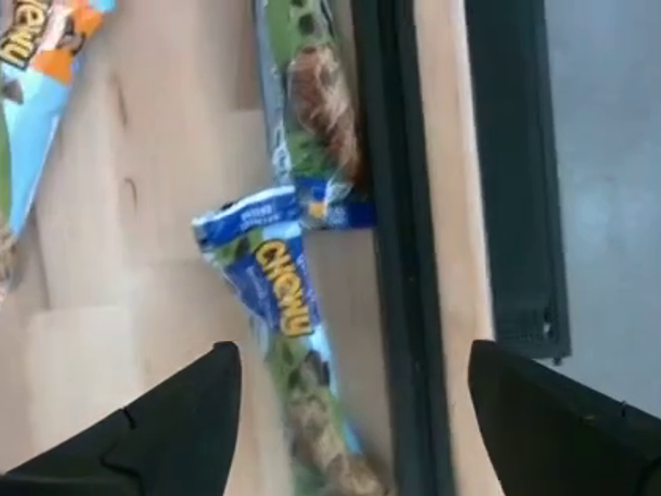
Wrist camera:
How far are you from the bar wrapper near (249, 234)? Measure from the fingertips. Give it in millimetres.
82 mm
